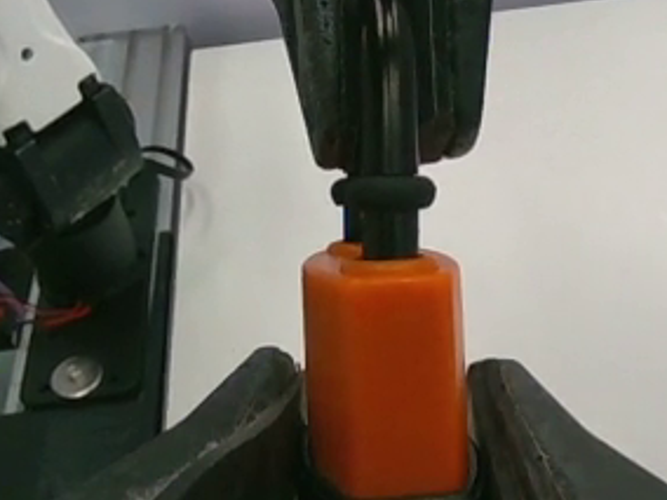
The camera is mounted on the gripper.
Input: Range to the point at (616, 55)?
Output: Its depth is about 72.3 cm.
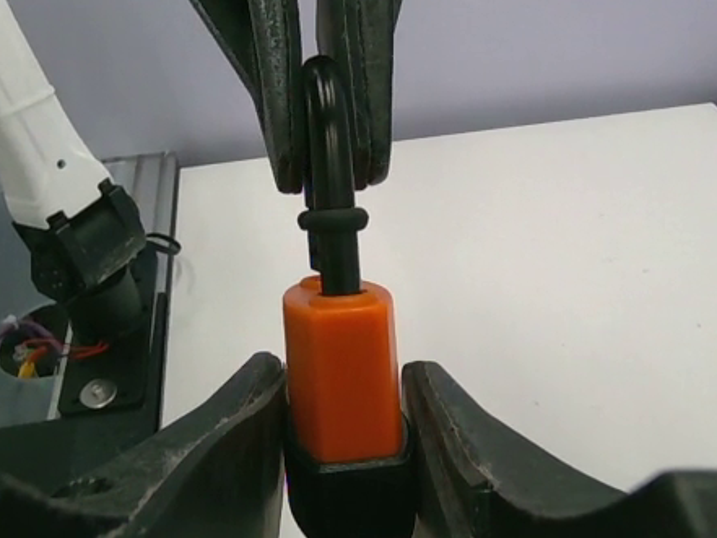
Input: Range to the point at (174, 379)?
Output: Its depth is about 54.6 cm.
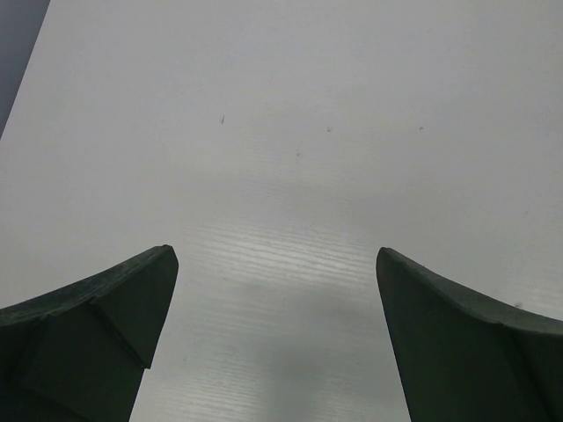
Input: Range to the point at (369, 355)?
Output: Its depth is about 25.3 cm.
